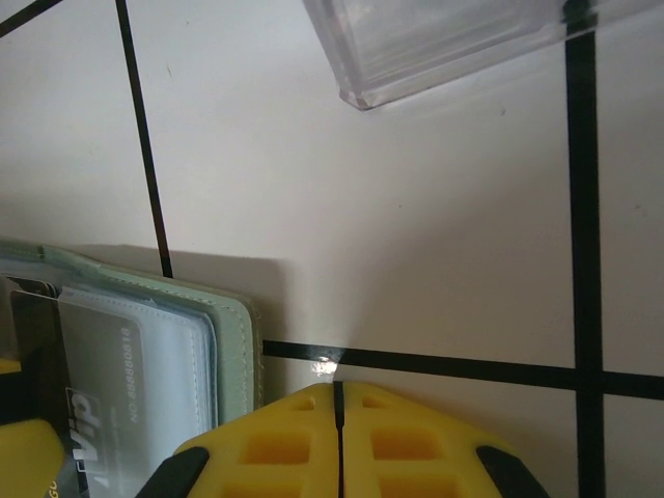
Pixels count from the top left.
camera to the surface at (200,51) distance pls
Tell me briefly. -> Looks like 3.7 inches.
closer one? the surface at (507,48) / the surface at (258,32)
Tell me briefly. -> The surface at (507,48) is closest.
Quick one: depth of the surface at (576,332)? Tell me briefly. -> Somewhere near 2.7 inches.
What is the Euclidean distance between the surface at (258,32) and the surface at (507,48)? Tell me briefly. -> It comes to 2.0 inches.
Work out how far the surface at (258,105) is from the camera's viewpoint. Tell me briefly. -> 3.5 inches.
For this image, determine the depth of the surface at (342,380). Tell me briefly. -> Roughly 3.6 inches.
